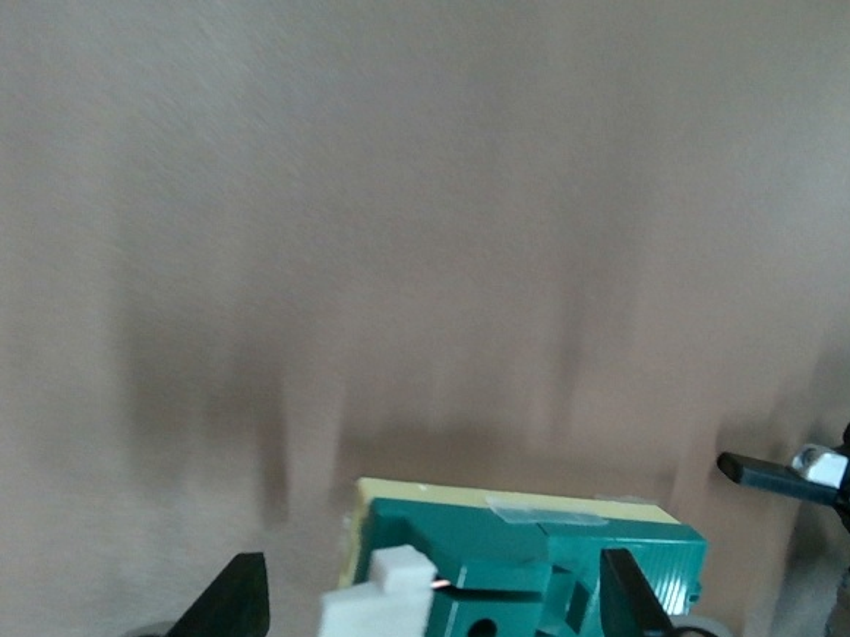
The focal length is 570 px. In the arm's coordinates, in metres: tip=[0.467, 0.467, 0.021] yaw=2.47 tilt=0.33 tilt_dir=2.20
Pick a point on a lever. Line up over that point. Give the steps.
Lever: pixel (373, 636)
Going straight down, the gripper lands at: (434, 560)
Error right in the image ≈ -0.022 m
Error up in the image ≈ -0.003 m
Image right, in the arm's axes = (cos(yaw), sin(yaw)) = (cos(2.47), sin(2.47)) = (-0.783, 0.622)
Image up, in the arm's axes = (-sin(yaw), cos(yaw)) = (-0.622, -0.783)
Move = error right × image right + error up × image up = -0.022 × (-0.783, 0.622) + (-0.003) × (-0.622, -0.783) = (0.019, -0.011) m
New position = tip + move = (0.467, 0.467) + (0.019, -0.011) = (0.486, 0.456) m
Length of the move = √(0.019² + (-0.011)²) = 0.022 m
Lined up before moving (within 0.02 m)? 0.022 ≥ 0.02, so no
